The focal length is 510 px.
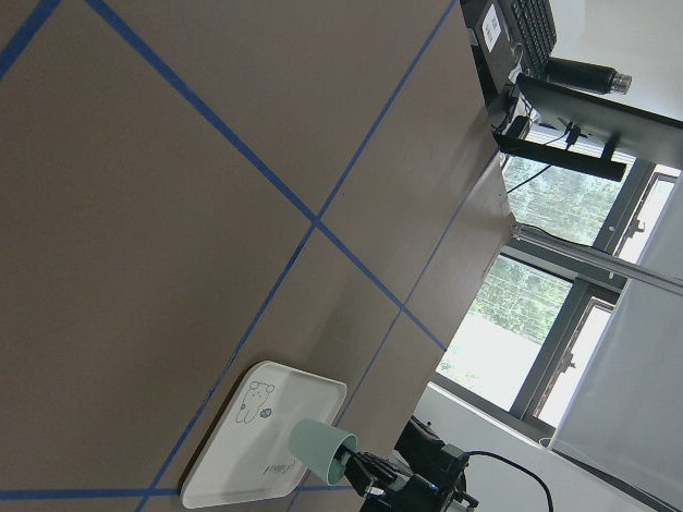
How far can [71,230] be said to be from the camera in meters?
0.419

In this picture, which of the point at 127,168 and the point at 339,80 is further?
the point at 339,80

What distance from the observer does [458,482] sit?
720 mm

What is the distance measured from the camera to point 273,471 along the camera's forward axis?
0.846 metres

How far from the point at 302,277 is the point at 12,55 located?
43.3 cm

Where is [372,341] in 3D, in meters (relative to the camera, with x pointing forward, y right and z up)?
(0.961, 0.058, -0.163)

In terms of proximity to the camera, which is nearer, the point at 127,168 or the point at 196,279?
the point at 127,168

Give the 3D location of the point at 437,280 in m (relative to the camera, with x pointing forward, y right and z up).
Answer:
(1.100, 0.209, -0.053)

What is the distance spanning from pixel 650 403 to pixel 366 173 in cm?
216.9

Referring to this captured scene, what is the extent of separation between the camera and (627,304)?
2.409 m

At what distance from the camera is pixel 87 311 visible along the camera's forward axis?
459 mm

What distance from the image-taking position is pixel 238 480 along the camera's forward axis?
76.9 cm

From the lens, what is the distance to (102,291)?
46.4cm

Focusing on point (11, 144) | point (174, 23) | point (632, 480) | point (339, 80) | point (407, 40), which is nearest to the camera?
point (11, 144)

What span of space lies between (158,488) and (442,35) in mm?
731

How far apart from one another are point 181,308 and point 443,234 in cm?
62.5

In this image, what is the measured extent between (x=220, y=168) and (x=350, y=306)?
0.393 meters

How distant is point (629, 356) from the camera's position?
233.7 cm

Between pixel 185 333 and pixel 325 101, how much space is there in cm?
31.3

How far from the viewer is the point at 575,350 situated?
259.0 cm

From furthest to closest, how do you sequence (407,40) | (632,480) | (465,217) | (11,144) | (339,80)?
1. (632,480)
2. (465,217)
3. (407,40)
4. (339,80)
5. (11,144)

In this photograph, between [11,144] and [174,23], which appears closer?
[11,144]

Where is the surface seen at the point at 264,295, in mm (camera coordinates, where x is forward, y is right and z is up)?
(652, -100, -51)
